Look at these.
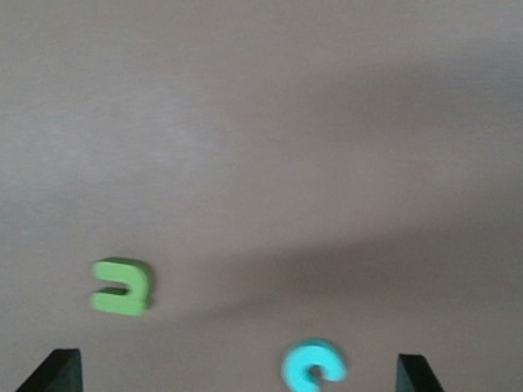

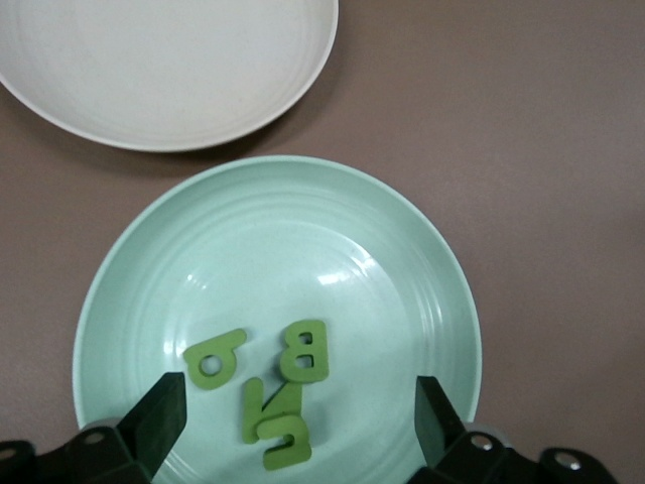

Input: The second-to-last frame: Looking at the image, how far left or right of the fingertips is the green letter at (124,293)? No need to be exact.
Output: 59 mm to the left
